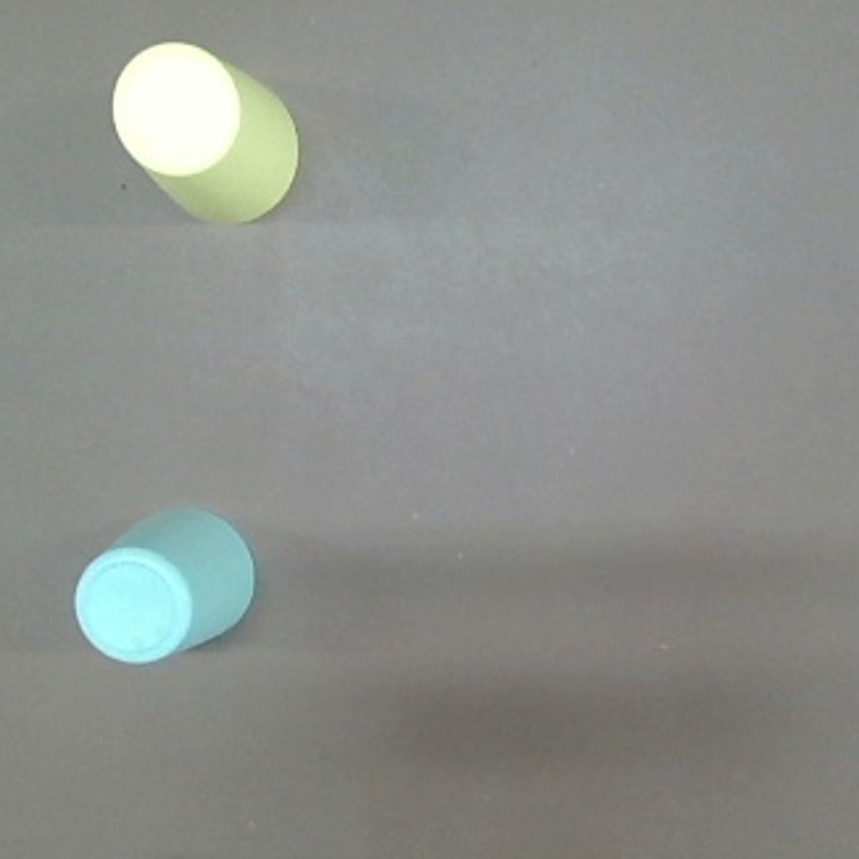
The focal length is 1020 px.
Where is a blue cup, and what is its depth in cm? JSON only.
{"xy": [169, 588], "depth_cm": 47.9}
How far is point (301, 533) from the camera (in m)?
0.558
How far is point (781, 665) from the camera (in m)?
0.567
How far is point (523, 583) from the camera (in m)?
0.561
